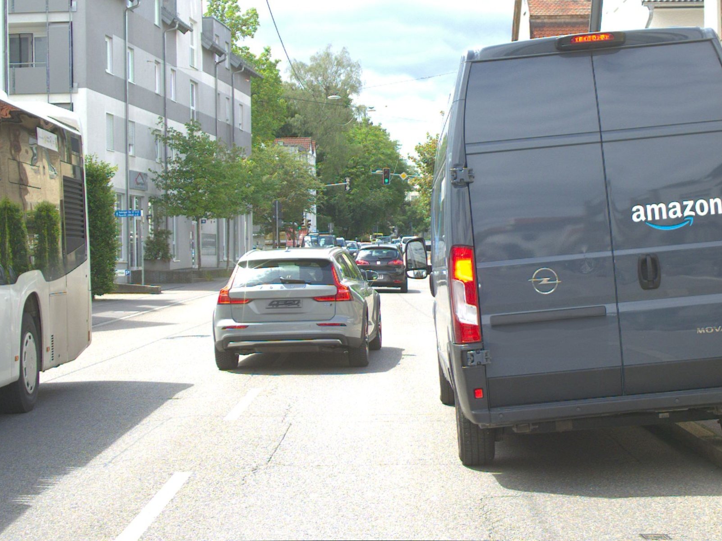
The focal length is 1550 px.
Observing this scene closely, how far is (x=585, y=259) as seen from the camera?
9376mm

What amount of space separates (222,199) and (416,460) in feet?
173

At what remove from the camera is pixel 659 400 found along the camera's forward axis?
9390 millimetres

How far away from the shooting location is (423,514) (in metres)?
8.49

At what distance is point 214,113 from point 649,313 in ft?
215

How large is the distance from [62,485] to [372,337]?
856 cm

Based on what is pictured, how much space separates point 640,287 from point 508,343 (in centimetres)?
87

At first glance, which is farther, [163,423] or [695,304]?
[163,423]

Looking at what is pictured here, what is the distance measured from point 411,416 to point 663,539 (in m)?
5.64

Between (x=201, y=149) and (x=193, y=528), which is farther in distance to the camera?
(x=201, y=149)

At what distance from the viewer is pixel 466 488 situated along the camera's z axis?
9481 millimetres

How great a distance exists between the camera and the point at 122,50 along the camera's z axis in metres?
58.2

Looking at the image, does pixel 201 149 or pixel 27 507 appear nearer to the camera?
pixel 27 507

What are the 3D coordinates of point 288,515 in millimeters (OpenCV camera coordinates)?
(-405, 1356, 8618)

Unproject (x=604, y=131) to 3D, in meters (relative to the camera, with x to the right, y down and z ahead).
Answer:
(1.49, -0.84, 9.44)

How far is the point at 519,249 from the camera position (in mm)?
9424

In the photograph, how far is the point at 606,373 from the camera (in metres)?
9.40

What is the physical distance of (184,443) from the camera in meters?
11.8

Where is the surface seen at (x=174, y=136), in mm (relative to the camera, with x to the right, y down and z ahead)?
(-7924, -5664, 65820)

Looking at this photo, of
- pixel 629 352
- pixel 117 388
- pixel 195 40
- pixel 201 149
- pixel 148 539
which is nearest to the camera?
pixel 148 539

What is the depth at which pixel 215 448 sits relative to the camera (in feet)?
37.7

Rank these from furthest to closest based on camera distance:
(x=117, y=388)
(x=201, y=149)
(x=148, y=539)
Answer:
(x=201, y=149)
(x=117, y=388)
(x=148, y=539)

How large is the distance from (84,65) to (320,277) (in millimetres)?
37184
